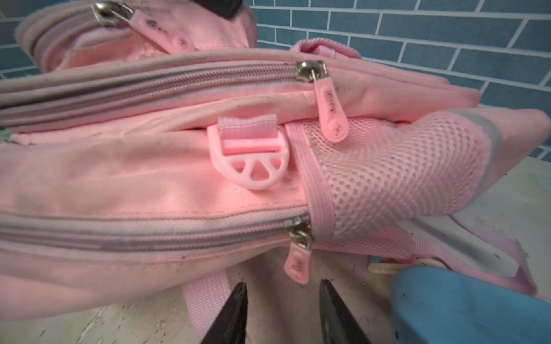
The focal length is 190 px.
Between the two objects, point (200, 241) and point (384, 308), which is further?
point (384, 308)

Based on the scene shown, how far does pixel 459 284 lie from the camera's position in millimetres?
132

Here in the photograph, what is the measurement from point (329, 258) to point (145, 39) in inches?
9.02

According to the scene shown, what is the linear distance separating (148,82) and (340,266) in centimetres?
20.8

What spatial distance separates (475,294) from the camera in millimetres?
127

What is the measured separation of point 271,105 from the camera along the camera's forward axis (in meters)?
0.100

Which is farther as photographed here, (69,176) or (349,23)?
(349,23)

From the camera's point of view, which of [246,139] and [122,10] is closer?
[246,139]

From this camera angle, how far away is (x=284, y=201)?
0.089 m

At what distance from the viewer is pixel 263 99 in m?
0.099

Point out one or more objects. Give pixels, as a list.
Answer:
- mesh pocket (387,166)

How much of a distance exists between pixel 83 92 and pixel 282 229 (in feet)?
0.375

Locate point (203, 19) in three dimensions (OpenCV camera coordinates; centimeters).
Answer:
(-5.4, -10.6, 13.6)

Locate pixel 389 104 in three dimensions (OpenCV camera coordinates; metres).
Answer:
(0.067, -0.044, 0.119)

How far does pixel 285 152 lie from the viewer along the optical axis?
94mm

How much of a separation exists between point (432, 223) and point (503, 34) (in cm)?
32.8

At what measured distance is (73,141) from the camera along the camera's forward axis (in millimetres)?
89

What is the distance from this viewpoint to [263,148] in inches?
3.71
